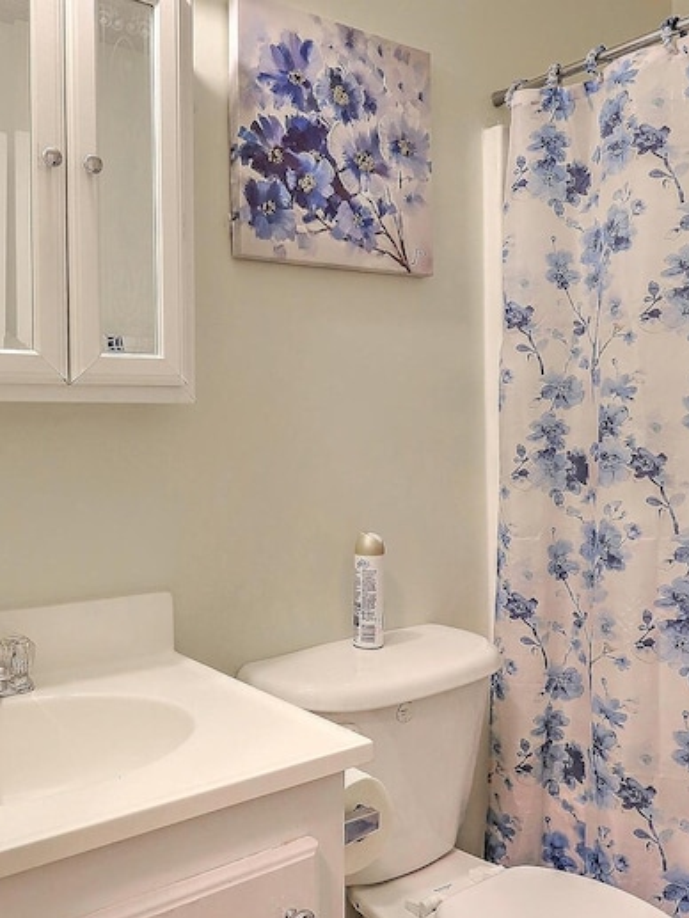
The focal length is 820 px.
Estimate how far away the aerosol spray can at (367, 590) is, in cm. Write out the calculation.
Edge pixels: (369, 531), (367, 649)
Actual size ≈ 20.1 cm
Size in pixels = √((369 − 367)² + (649 − 531)²) = 118 px
Distance = focal length × actual size / size in pixels = 820 × 20.1 / 118 = 139.7 cm
